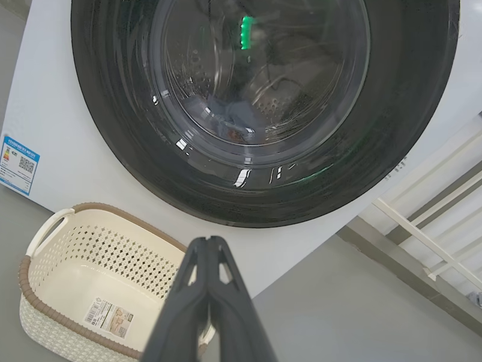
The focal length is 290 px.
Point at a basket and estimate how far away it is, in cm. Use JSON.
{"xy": [101, 263], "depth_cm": 55.2}
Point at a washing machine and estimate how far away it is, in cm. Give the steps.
Pixel: (226, 106)
Endpoints: (0, 138), (448, 138)
Size in pixels = 448 - 0 = 448 px
Actual size ≈ 69.5 cm
Distance from the camera = focal length × actual size / size in pixels = 290 × 69.5 / 448 = 45.0 cm
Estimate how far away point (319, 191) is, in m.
0.433
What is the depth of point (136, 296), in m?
0.560
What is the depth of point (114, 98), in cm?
39.8
